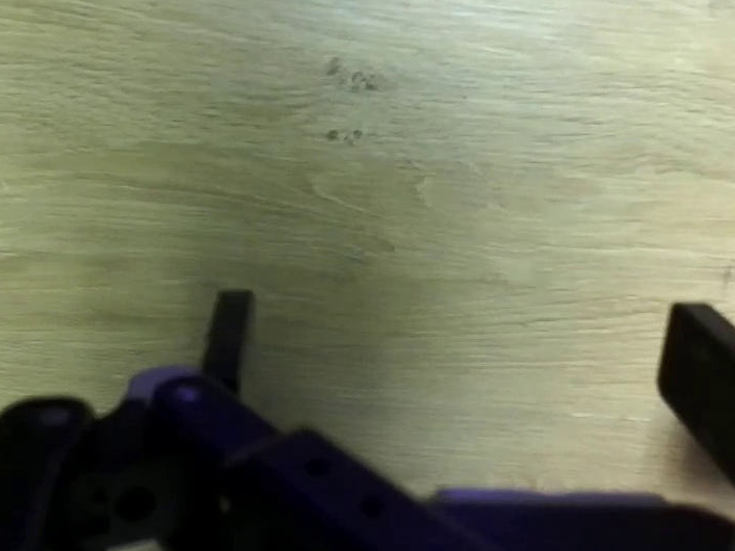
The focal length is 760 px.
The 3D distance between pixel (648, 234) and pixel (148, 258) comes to 0.235 meters.
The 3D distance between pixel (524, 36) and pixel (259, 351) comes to 0.191 meters.
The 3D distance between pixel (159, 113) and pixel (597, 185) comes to 0.202 meters.
